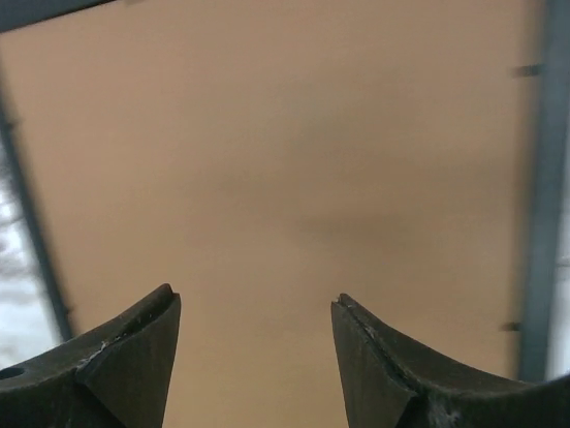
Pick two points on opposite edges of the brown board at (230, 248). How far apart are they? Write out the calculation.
Real size ≈ 32.7 cm
Endpoints: (50, 248), (517, 248)
Size in the image = 517 - 50 = 467 px
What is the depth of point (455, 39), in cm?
19.6
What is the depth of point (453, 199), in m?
0.220
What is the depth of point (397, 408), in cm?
7.9
